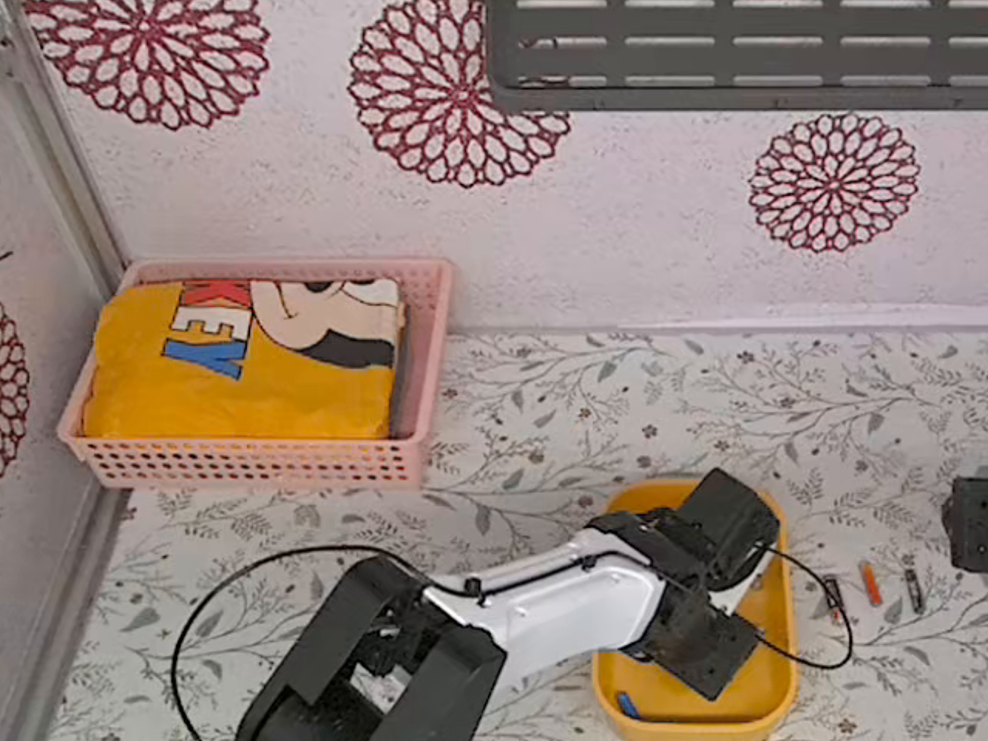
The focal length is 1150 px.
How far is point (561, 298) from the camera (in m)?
1.258
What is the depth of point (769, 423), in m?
1.165
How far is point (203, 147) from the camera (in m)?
1.106
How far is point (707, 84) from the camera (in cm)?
96.3
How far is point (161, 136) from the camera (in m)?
1.089
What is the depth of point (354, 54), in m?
1.036
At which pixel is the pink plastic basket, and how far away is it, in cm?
(196, 371), 109.7 cm
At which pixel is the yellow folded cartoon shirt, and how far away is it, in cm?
(317, 357), 112.4 cm
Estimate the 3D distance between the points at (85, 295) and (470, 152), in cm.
43.0
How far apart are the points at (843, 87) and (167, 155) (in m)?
0.646
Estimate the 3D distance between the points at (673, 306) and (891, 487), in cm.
31.9
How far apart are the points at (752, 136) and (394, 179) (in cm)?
35.4
